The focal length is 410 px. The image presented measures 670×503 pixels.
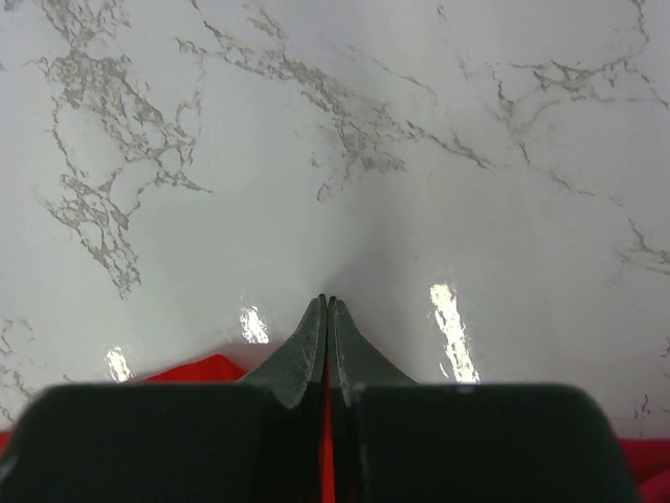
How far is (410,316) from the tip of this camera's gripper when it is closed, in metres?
0.031

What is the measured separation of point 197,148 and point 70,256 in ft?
0.228

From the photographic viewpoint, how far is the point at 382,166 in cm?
14.6

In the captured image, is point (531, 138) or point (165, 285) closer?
point (531, 138)

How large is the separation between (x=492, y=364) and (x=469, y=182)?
6.7 cm

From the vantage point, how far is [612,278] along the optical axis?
0.142 m

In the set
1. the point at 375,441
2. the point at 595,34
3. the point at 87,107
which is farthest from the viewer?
the point at 87,107

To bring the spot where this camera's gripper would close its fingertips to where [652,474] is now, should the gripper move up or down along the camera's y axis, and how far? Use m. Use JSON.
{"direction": "down", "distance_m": 0.054}

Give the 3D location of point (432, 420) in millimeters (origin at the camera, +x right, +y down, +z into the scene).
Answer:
(8, 13, 32)

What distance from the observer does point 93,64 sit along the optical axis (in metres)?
0.153

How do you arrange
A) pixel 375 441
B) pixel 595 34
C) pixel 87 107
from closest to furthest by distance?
pixel 375 441 < pixel 595 34 < pixel 87 107

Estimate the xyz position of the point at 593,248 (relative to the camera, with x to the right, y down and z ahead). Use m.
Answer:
(0.091, -0.001, 0.141)

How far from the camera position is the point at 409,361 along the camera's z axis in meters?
0.154

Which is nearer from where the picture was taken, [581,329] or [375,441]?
[375,441]

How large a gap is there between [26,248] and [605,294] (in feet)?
0.733

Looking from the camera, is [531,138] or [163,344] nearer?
[531,138]

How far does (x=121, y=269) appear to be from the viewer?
16.2 centimetres

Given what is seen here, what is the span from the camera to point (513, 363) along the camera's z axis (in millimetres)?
150

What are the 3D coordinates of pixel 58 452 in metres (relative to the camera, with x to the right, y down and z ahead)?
(-0.021, 0.015, 0.031)

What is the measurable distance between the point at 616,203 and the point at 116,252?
185 millimetres

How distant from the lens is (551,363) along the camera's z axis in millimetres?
148

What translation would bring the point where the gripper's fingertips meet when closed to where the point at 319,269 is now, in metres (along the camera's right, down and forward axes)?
(-0.003, -0.014, 0.004)

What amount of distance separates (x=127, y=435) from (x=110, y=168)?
5.97 inches

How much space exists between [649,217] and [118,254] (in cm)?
19.5

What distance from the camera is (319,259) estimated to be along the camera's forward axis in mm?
153

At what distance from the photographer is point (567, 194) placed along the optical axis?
140mm

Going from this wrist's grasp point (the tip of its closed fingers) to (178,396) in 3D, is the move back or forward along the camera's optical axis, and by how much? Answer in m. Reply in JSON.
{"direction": "back", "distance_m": 0.115}
